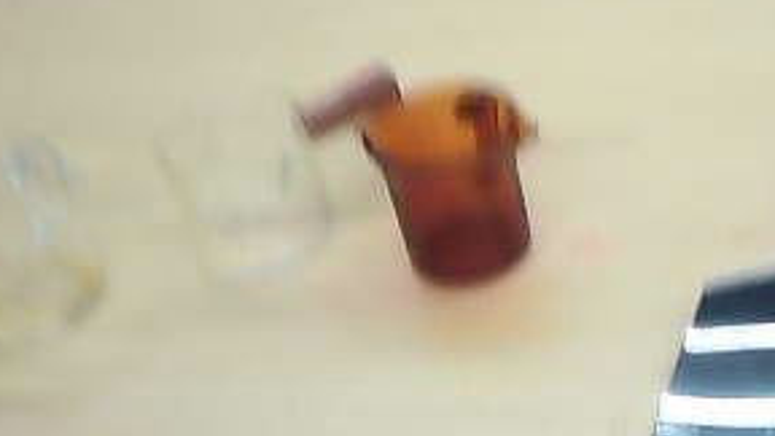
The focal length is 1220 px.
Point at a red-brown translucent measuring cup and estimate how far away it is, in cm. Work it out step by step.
Position in the image: (442, 143)
Edge pixels: (430, 89), (501, 269)
Apparent span = √((501 − 430)² + (269 − 89)²) = 193 px
Real span ≈ 7.8 cm
Depth = focal length × real span / apparent span = 1220 × 7.8 / 193 = 49.3 cm
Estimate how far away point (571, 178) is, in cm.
52.3
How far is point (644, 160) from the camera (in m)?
0.525
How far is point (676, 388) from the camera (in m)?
0.399
